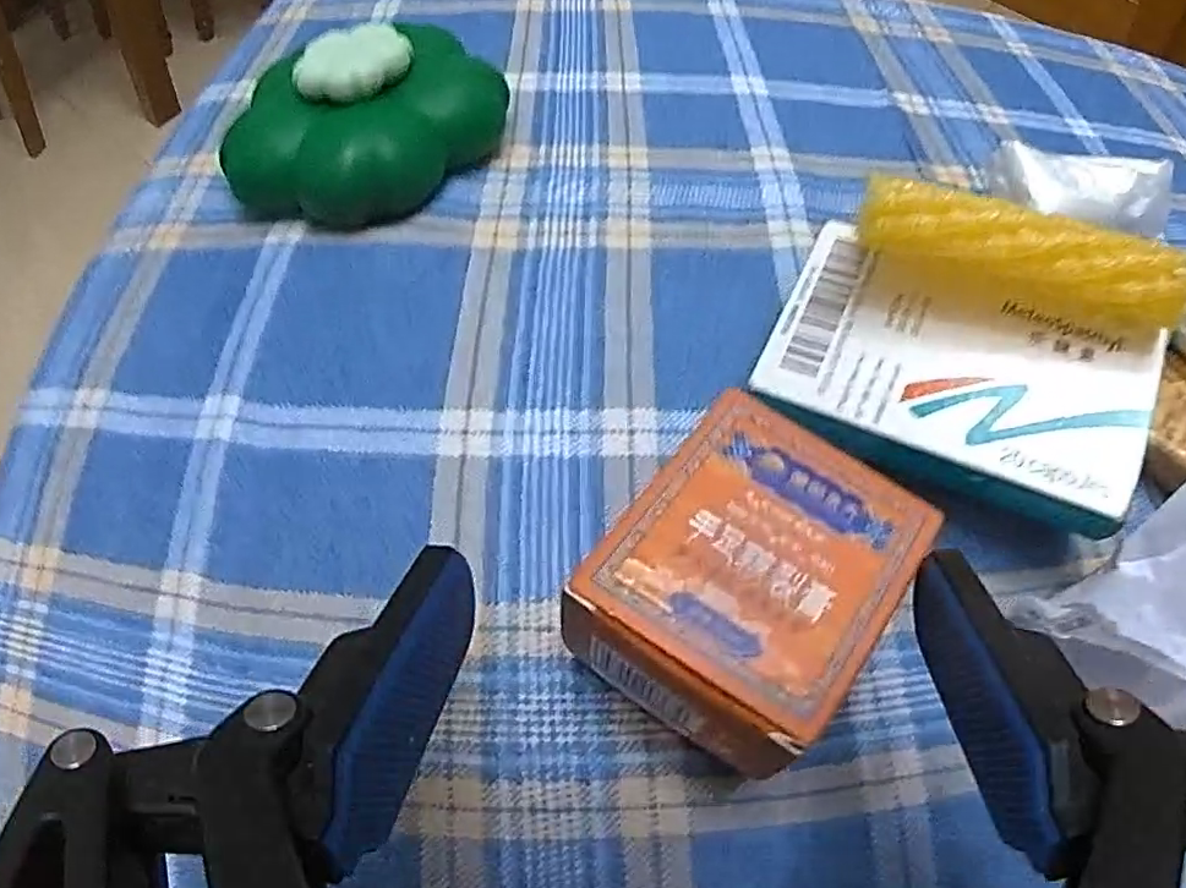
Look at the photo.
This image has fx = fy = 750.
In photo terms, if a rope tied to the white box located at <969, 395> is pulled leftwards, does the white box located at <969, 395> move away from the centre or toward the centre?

toward the centre

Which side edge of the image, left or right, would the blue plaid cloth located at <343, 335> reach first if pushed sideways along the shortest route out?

left

